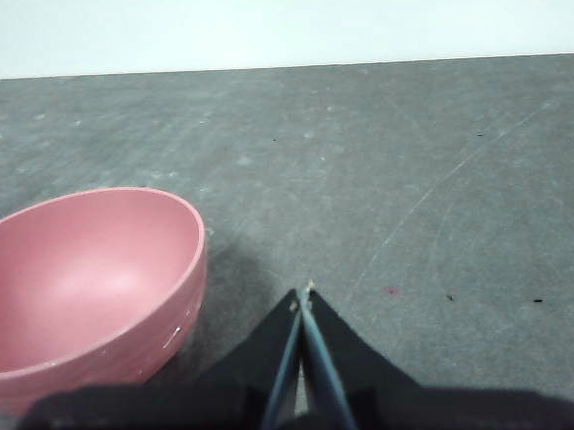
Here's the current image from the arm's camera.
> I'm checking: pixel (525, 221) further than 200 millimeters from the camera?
yes
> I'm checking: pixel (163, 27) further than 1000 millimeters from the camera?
no
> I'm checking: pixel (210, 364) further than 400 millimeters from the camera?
no
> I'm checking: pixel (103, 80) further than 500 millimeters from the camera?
yes
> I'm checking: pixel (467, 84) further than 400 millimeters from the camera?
yes
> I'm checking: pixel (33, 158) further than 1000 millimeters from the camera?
no
